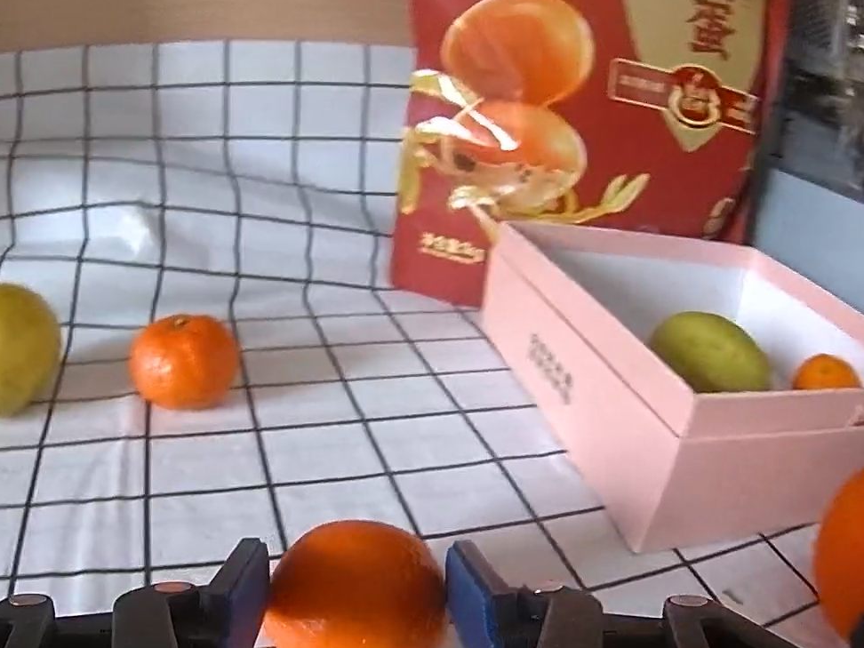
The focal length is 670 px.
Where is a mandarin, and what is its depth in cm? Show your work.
Pixel: (184, 361)
Edges: (128, 362), (240, 362)
Size in pixels = 240 − 128 = 112 px
Actual size ≈ 5.0 cm
Distance = focal length × actual size / size in pixels = 670 × 5.0 / 112 = 29.9 cm
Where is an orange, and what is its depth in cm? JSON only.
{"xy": [357, 617], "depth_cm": 12.6}
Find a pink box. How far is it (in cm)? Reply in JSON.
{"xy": [708, 435], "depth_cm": 20.3}
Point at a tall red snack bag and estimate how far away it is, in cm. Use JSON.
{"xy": [593, 61], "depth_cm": 33.9}
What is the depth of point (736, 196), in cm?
38.3
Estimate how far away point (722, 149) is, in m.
0.36
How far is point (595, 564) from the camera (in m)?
0.22
